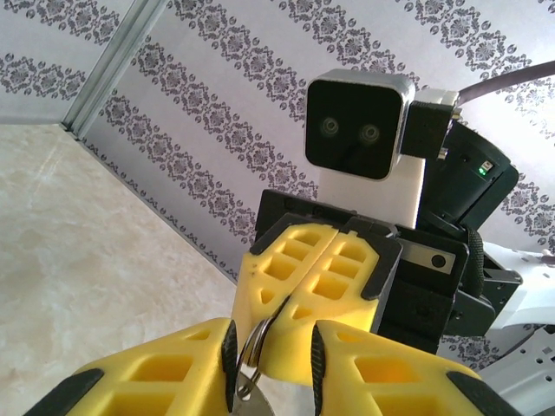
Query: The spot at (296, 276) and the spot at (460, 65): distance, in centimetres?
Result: 64.1 cm
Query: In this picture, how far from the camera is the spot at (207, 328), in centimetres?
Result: 8.4 cm
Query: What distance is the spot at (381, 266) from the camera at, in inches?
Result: 4.8 in
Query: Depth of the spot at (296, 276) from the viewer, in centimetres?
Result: 11.8 cm
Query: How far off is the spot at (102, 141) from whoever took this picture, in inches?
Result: 29.7 in
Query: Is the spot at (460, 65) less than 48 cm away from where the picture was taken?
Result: No
